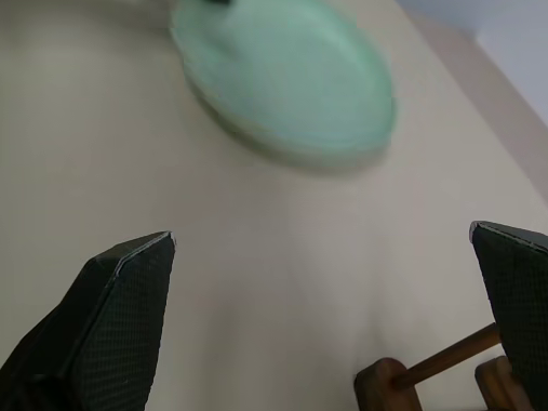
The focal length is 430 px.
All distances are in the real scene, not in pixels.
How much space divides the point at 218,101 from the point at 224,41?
7.9cm

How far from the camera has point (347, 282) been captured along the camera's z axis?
0.830ft

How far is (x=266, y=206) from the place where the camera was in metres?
0.26

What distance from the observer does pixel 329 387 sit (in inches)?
8.15

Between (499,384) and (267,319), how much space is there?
14.6cm

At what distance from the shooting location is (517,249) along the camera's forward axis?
0.08 meters

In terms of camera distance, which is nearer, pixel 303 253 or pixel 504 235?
pixel 504 235

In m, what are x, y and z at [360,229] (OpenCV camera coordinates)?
(0.058, 0.016, 0.284)

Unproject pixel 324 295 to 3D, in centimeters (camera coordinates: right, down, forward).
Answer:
(2.9, 5.1, 24.0)

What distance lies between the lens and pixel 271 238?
24.8 cm

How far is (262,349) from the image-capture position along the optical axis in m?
0.20

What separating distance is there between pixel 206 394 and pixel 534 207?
40.8 centimetres

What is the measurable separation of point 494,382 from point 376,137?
0.631 ft

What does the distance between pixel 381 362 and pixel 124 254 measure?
0.17m

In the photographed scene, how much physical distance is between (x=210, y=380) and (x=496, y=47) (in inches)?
28.32

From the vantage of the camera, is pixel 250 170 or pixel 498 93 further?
pixel 498 93

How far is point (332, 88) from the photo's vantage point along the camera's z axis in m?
0.37

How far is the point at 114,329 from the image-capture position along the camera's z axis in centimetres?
6.8

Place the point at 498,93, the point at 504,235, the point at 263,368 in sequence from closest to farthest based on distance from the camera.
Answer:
1. the point at 504,235
2. the point at 263,368
3. the point at 498,93

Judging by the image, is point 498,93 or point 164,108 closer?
point 164,108

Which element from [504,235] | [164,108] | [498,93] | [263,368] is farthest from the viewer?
[498,93]

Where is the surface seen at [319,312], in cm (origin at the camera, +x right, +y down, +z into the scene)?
(2.5, 5.8, 23.2)

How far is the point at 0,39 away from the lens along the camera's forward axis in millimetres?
246
